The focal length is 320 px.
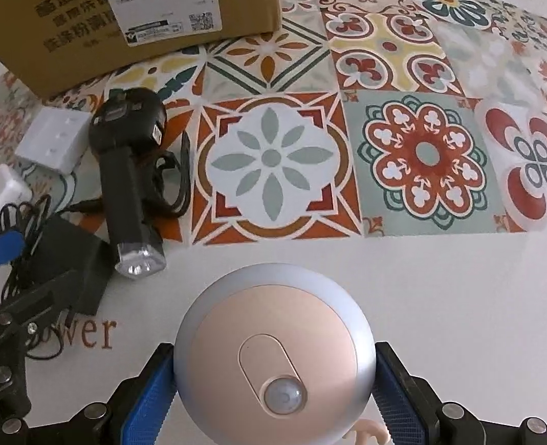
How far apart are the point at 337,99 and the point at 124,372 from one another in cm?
20.6

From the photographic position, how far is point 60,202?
19.0 centimetres

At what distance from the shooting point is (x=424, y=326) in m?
0.14

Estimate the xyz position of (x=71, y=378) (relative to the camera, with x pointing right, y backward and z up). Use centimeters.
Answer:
(-12.5, -14.7, -9.1)

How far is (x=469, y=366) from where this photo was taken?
0.13m

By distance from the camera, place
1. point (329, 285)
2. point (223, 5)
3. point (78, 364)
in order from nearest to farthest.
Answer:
point (329, 285)
point (78, 364)
point (223, 5)

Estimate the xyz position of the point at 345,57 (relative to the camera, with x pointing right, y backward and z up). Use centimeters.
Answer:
(5.1, -20.2, 12.1)

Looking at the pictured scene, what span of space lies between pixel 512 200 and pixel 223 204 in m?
0.17

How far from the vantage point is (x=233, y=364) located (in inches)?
3.43

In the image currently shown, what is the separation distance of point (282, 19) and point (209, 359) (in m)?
0.26

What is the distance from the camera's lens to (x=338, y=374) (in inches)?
3.39

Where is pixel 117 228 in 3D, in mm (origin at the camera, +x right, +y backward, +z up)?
(-77, -143, -1)

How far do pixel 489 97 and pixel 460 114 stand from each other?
4.1cm

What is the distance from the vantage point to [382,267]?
150 millimetres

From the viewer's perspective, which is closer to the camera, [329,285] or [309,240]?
[329,285]

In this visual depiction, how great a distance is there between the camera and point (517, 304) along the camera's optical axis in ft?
0.44

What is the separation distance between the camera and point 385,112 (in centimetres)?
18.2

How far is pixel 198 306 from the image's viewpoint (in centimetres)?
9.9

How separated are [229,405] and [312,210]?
4.21 inches

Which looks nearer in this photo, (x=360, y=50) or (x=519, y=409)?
(x=519, y=409)

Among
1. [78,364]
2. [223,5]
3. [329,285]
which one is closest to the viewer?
[329,285]

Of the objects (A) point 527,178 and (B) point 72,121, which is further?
(B) point 72,121

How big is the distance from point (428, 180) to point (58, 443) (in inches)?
7.87
